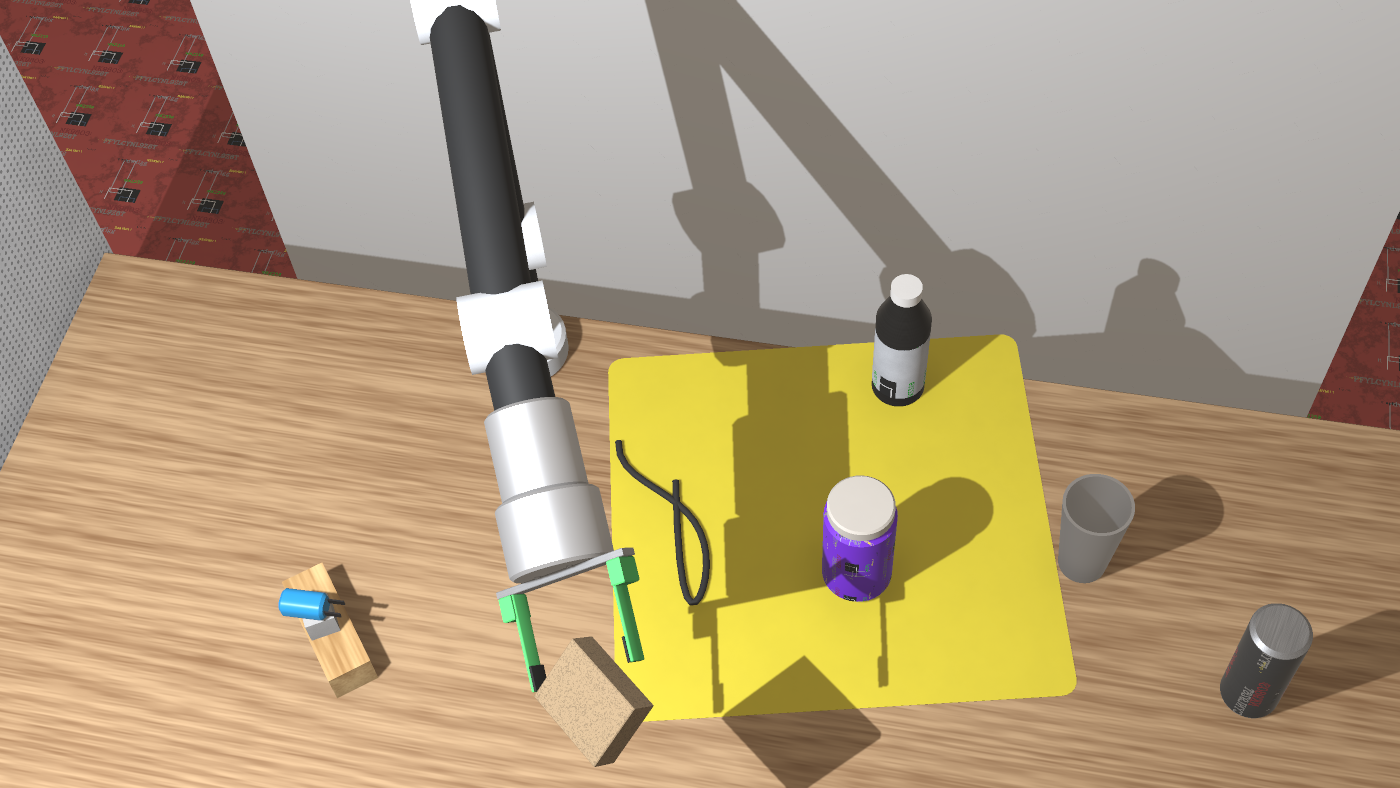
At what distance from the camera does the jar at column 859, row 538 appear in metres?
1.59m.
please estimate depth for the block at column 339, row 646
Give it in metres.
1.65m.
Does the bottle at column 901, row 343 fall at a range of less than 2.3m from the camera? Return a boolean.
True
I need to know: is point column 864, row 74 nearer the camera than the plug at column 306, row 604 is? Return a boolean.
False
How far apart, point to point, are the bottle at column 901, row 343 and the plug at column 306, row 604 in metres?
0.61m.
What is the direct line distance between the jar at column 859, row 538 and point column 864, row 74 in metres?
0.65m.
